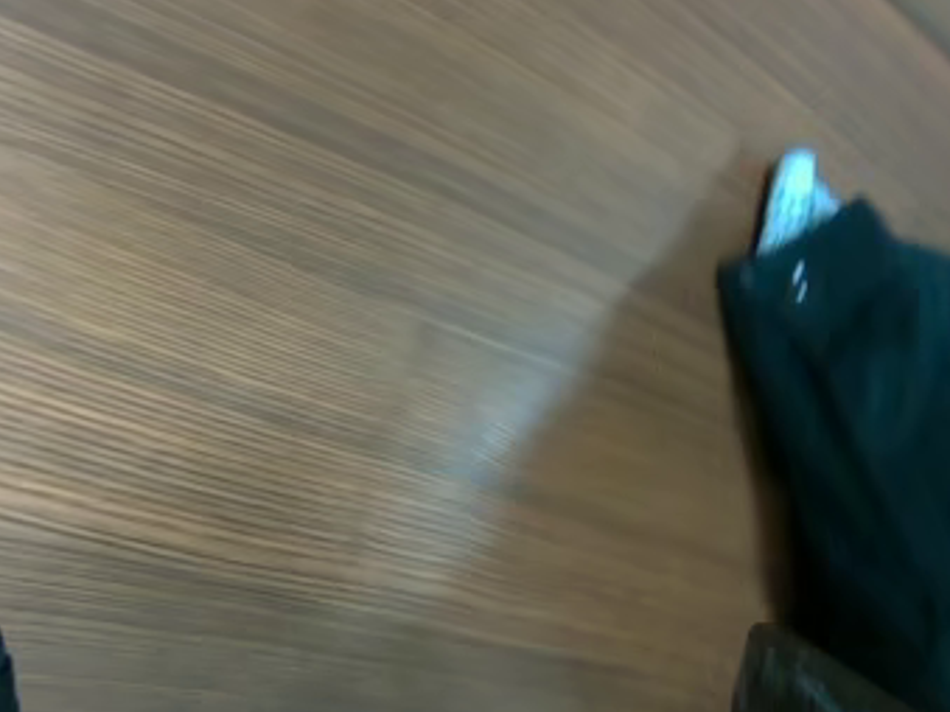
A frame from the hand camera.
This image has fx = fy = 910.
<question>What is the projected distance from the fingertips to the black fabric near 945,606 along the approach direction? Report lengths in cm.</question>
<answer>22.2 centimetres</answer>
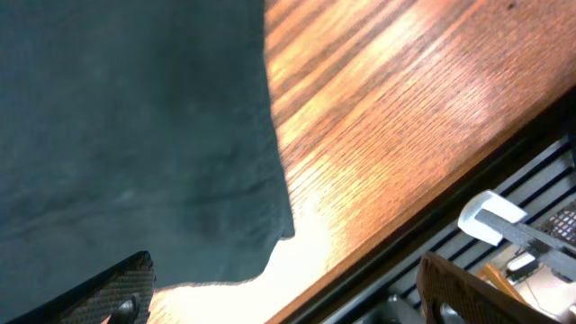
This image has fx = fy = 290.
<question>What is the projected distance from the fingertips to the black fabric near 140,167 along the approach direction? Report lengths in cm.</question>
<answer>3.8 centimetres</answer>
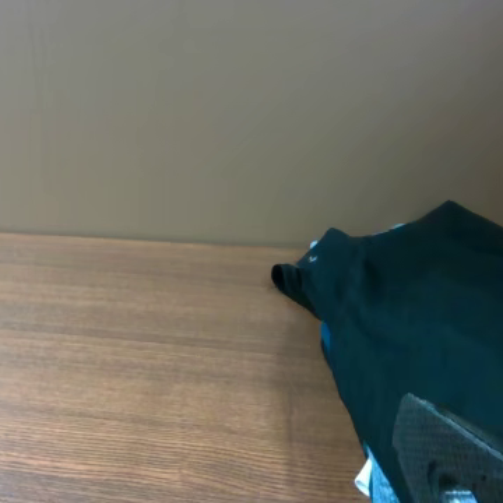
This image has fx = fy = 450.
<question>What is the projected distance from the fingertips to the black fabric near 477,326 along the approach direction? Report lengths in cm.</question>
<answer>24.5 centimetres</answer>
